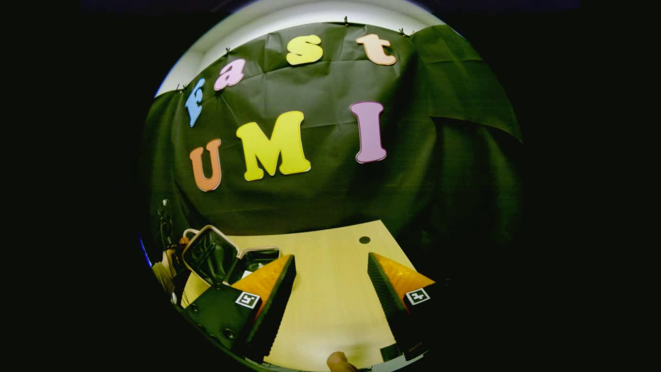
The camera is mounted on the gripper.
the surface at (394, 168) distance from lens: 34 in.
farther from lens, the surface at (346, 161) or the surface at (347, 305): The surface at (346, 161).
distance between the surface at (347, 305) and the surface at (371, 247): 14 in.
